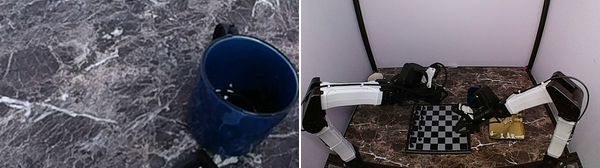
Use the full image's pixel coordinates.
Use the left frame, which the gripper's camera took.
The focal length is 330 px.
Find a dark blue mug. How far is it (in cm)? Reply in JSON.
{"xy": [243, 94], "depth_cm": 34.9}
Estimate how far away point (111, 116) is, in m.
0.32
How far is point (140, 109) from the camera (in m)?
0.33
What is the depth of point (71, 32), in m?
0.36
